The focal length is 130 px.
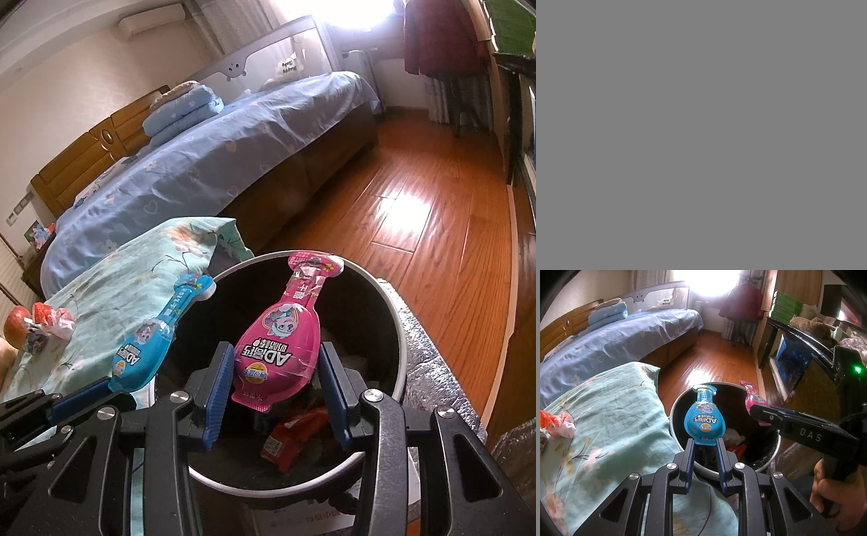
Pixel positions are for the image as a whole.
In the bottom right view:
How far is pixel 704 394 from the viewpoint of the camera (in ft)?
0.548

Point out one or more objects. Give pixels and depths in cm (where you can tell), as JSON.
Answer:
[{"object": "blue AD calcium-milk pouch", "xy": [704, 420], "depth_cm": 13.0}, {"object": "crumpled orange-and-white wrapper", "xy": [557, 421]}, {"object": "mint floral quilt", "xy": [607, 417], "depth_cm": 15.9}, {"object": "round trash bin", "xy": [771, 459], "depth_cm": 16.5}]

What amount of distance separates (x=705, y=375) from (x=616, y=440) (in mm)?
1050

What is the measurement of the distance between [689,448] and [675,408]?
123mm

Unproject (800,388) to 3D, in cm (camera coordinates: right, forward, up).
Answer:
(36.2, 37.5, 8.5)

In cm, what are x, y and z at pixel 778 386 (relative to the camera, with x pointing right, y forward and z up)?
(42.5, 63.8, 14.0)

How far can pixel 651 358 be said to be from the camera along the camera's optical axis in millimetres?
750

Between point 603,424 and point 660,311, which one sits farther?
point 660,311

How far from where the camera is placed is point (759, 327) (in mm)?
1379

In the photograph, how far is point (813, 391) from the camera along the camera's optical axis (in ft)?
0.975

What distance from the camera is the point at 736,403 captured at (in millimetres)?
303

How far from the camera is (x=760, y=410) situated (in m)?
0.148

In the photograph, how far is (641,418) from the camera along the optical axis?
165 mm

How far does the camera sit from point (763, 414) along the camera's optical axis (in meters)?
0.142

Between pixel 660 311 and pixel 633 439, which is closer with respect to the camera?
pixel 633 439

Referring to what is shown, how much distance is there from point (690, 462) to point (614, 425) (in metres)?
0.143

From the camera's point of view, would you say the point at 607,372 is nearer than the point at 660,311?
Yes

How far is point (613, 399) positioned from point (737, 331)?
224.0cm
